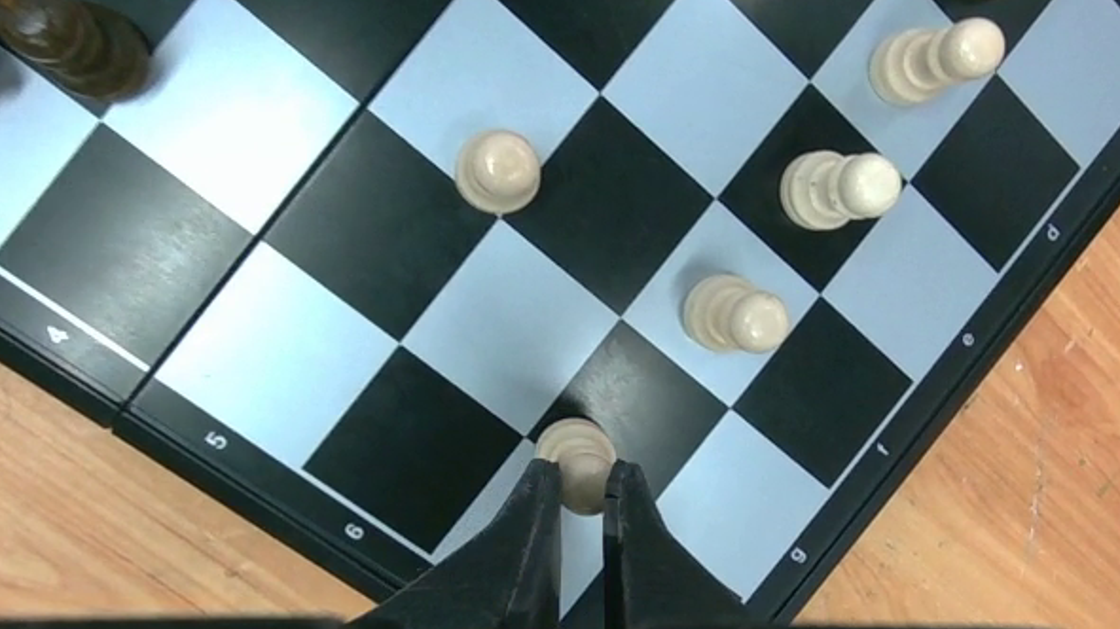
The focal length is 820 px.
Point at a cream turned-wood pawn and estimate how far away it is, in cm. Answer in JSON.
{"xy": [927, 61], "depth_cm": 15.8}
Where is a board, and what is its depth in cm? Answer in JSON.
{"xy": [207, 247], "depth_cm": 15.0}
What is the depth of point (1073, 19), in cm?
18.0
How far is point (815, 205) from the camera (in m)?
0.163
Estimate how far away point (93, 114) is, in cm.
14.2
